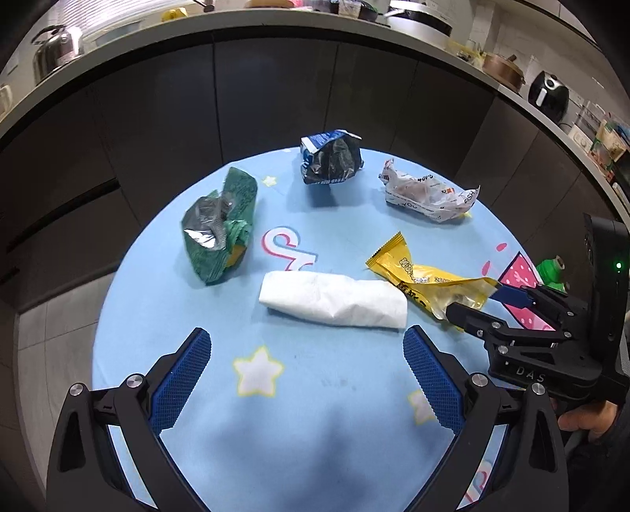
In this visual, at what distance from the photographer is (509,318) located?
0.20 metres

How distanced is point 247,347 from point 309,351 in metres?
0.05

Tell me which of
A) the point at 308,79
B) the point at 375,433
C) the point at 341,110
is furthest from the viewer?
the point at 341,110

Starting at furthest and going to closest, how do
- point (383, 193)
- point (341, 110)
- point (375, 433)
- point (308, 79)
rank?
point (341, 110), point (308, 79), point (383, 193), point (375, 433)

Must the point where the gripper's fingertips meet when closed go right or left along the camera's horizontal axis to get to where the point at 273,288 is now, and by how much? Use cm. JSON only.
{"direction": "left", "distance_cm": 2.7}

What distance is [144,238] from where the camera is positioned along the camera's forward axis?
213 millimetres

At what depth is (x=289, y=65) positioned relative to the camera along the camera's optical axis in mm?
484

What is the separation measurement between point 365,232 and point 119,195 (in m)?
0.73

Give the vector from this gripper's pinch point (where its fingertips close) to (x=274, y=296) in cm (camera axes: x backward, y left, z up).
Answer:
(-4.7, 2.6, 1.2)

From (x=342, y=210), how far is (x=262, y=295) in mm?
137

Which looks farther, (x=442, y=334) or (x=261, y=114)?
(x=261, y=114)

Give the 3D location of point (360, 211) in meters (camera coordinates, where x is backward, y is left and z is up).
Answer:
(-0.263, -0.057, 0.060)

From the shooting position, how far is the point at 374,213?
0.26 metres

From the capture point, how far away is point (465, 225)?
0.905 ft

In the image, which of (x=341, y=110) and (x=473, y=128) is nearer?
(x=341, y=110)

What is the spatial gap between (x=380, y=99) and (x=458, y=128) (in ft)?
1.93

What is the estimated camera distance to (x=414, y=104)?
73.0 cm

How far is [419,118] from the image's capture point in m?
0.80

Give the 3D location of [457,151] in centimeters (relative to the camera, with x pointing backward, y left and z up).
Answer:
(-109.0, -85.5, 65.1)

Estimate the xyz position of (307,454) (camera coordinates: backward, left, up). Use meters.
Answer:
(-0.130, 0.001, -0.131)

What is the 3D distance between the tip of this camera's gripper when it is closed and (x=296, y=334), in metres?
0.06

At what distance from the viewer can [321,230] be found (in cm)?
24.1

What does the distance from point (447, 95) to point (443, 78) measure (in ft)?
0.34

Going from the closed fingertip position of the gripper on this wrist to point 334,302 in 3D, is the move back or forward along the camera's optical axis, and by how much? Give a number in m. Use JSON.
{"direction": "forward", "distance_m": 0.052}

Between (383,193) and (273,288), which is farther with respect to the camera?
(383,193)

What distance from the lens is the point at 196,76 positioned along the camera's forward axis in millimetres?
410

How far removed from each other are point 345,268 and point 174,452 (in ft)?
0.70
